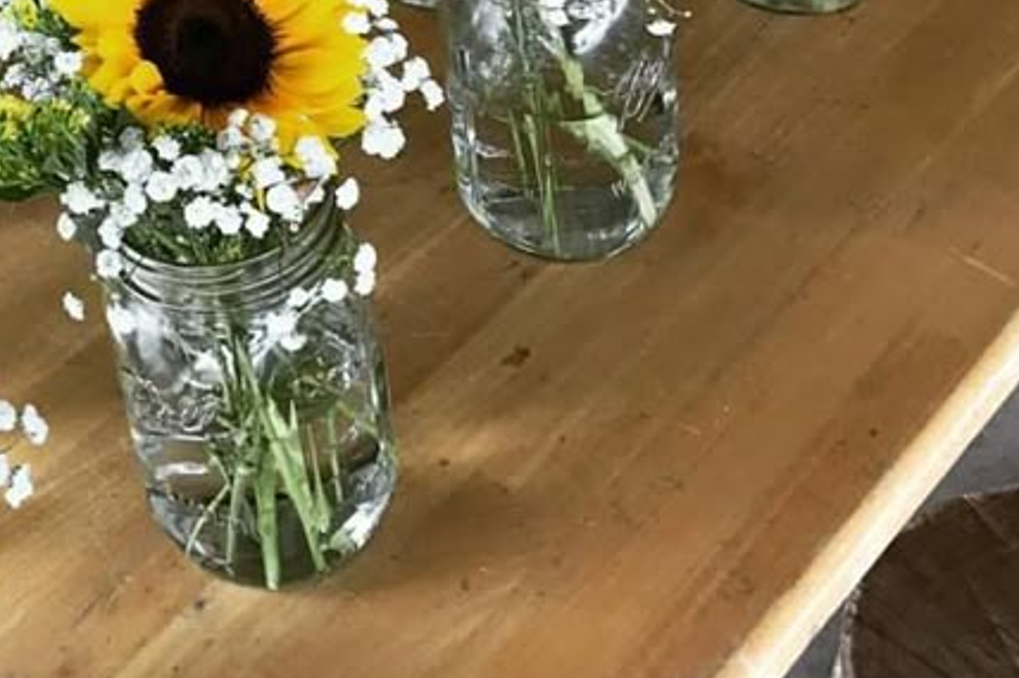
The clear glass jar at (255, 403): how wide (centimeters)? Around 8.7 centimeters.
